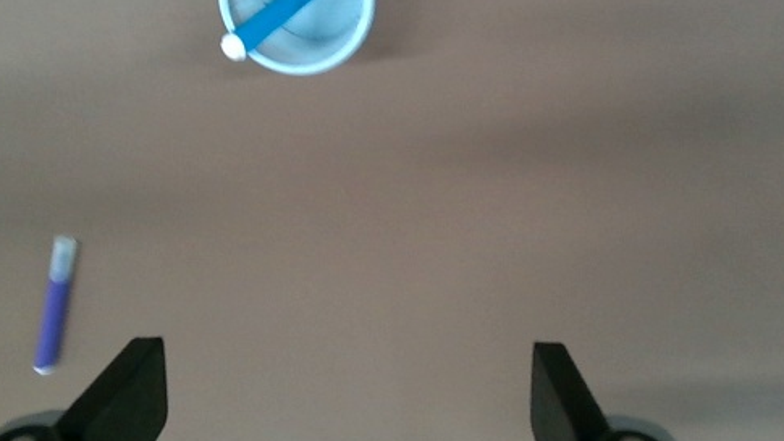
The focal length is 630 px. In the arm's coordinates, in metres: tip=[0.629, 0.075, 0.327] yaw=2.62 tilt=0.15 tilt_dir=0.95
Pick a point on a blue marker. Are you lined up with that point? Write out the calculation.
Blue marker: at (63, 254)
Spot straight below the gripper: (384, 93)
Gap right in the picture ≈ -0.269 m
Gap up in the picture ≈ -0.135 m
Picture right, in the arm's axes = (cos(yaw), sin(yaw)) = (cos(2.62), sin(2.62)) = (-0.867, 0.498)
Picture up, in the arm's axes = (-sin(yaw), cos(yaw)) = (-0.498, -0.867)
Move = gap right × picture right + gap up × picture up = -0.269 × (-0.867, 0.498) + (-0.135) × (-0.498, -0.867) = (0.300, -0.017) m
Target = tip + move = (0.629, 0.075) + (0.300, -0.017) = (0.929, 0.058) m
Distance to move = √(0.300² + (-0.017)²) = 0.300 m
Lined up (within 0.02 m)? 0.300 ≥ 0.02, so no
